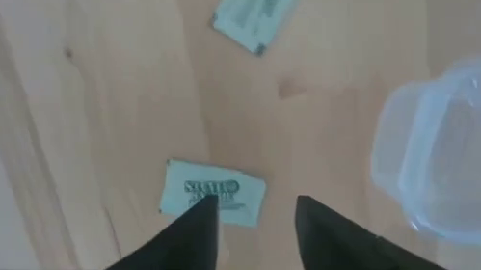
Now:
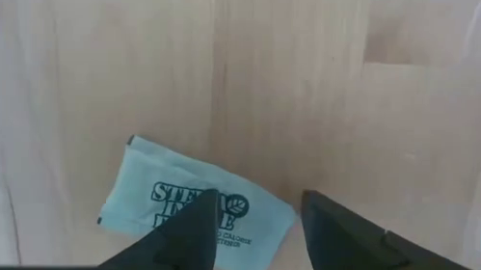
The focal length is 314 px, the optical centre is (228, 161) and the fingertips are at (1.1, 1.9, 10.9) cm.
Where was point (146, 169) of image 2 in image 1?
[180, 176]
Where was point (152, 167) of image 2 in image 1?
[182, 174]
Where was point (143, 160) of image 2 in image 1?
[177, 172]
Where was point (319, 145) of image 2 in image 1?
[268, 144]
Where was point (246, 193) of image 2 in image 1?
[236, 178]
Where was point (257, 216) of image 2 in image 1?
[245, 190]
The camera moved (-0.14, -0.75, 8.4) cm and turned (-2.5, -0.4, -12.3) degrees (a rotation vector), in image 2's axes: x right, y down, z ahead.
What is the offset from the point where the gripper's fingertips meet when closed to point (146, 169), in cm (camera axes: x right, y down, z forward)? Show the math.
Match in image 1: (180, 176)
Lens distortion: small
Corrected for the turn = (180, 176) rotated by (2.5, 0.4, 12.3) degrees = (182, 152)
Disparity in x = 182 − 146 = 36 px
Pixels from centre = 182 − 228 = -46 px
Depth = (focal length × move right − pixels from centre × move ahead) ÷ disparity = (314 × (-0.14) − (-46) × 8.4) ÷ 36 = (-43.96 − (-386.4)) ÷ 36 = 342.44 ÷ 36 = 9.5 cm
Right of the camera = (x − centre x) × depth ÷ focal length = (146 − 228) × 9.5 ÷ 314 = -2.5 cm
Down from the camera = (y − centre y) × depth ÷ focal length = (169 − 161) × 9.5 ÷ 314 = 0.2 cm
Offset = (right, down, depth) − fingertips = (-2.5, 0.2, 9.5) − (1.1, 1.9, 10.9) = (-3.6, -1.7, -1.4) cm
Is that point where the fingertips would close? no
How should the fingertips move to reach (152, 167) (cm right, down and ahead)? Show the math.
Match in image 1: (182, 174)
Lens distortion: small
Corrected for the turn = (182, 174) rotated by (2.5, 0.4, 12.3) degrees = (184, 151)
Disparity in x = 184 − 152 = 32 px
Pixels from centre = 184 − 228 = -44 px
Depth = (focal length × move right − pixels from centre × move ahead) ÷ disparity = (314 × (-0.14) − (-44) × 8.4) ÷ 32 = (-43.96 − (-369.6)) ÷ 32 = 325.64 ÷ 32 = 10.2 cm
Right of the camera = (x − centre x) × depth ÷ focal length = (152 − 228) × 10.2 ÷ 314 = -2.5 cm
Down from the camera = (y − centre y) × depth ÷ focal length = (167 − 161) × 10.2 ÷ 314 = 0.2 cm
Offset = (right, down, depth) − fingertips = (-2.5, 0.2, 10.2) − (1.1, 1.9, 10.9) = (-3.6, -1.7, -0.7) cm
Is that point where the fingertips would close? maybe
